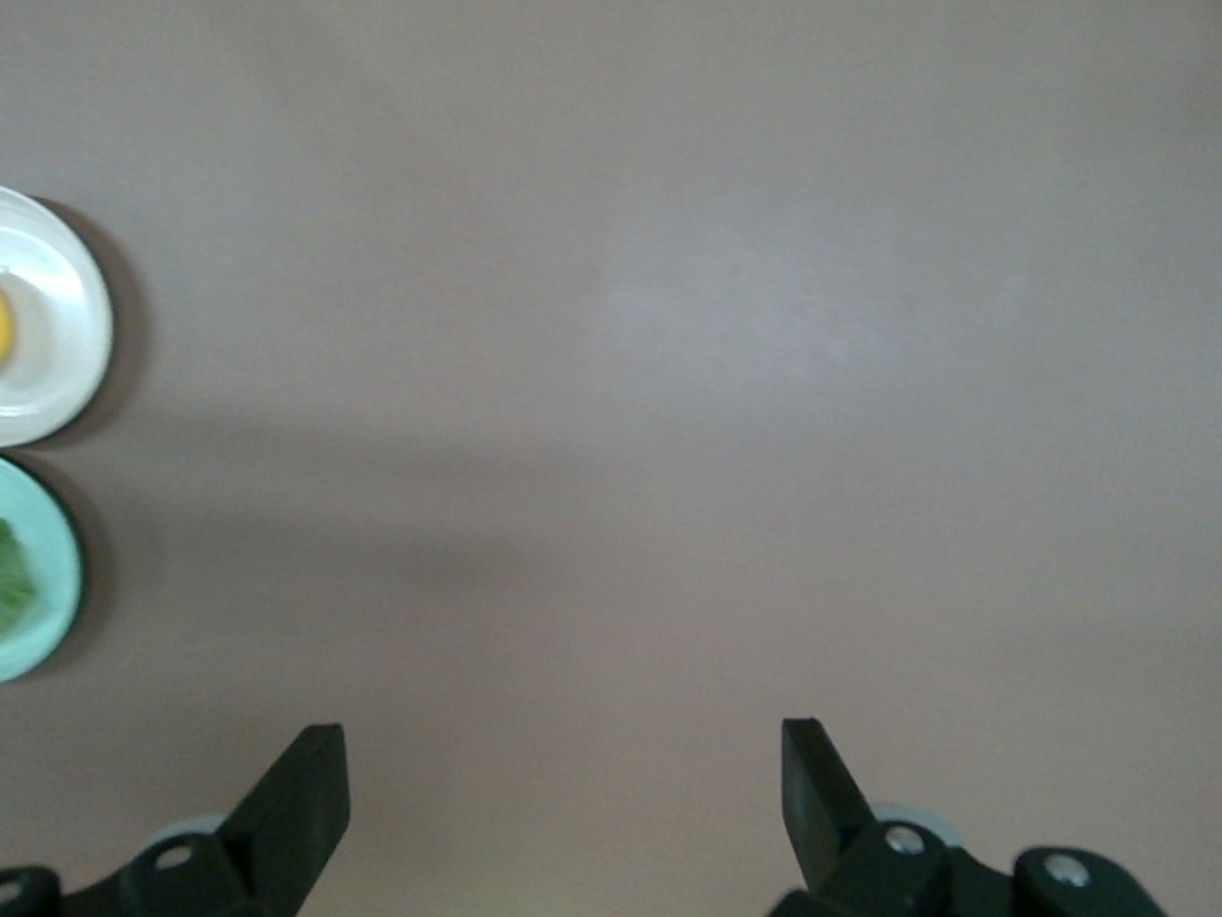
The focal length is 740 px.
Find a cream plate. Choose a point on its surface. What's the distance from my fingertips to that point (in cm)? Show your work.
Where the fingertips would meet: pixel (566, 730), depth ≈ 16.4 cm
Cream plate: pixel (52, 371), depth ≈ 56.9 cm
Ahead = object depth - fingertip depth = 56.9 - 16.4 = 40.5 cm
Right of the fingertips ≈ -42.7 cm
Down from the fingertips ≈ -13.0 cm
Straight-line distance = √(ahead² + right² + down²) = √(40.5² + (-42.7)² + (-13.0)²) = 60.3 cm
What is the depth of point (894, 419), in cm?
59.4
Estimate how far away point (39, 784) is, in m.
0.62
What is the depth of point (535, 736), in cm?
62.0
